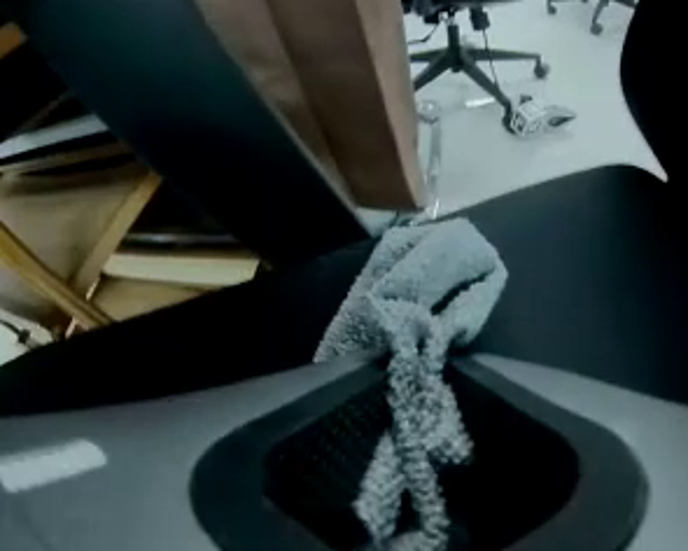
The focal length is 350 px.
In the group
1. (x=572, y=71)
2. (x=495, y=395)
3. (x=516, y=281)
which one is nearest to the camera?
(x=495, y=395)

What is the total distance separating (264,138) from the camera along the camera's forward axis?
14.5cm

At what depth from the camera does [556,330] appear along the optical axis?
11.9cm

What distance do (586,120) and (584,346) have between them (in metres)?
1.158

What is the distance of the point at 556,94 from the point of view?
987mm

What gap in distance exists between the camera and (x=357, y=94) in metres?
0.429

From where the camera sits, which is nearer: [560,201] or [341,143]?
[560,201]

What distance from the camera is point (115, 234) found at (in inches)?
15.94

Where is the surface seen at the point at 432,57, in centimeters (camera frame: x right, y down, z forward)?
(28.4, -74.7, 102.9)

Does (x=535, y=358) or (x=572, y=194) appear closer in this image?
(x=535, y=358)

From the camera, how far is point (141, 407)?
7.5 cm

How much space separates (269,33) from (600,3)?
78.56 inches

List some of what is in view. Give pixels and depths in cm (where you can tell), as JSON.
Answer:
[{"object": "seat", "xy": [616, 257], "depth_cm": 12.3}, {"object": "grey terry cloth", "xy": [425, 276]}]

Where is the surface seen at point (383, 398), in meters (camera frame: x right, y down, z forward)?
(0.011, 0.036, 0.106)

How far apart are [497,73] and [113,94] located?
141.0 centimetres

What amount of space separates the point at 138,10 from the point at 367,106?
15.17 inches

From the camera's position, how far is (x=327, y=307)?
149mm

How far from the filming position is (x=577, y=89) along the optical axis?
972 millimetres
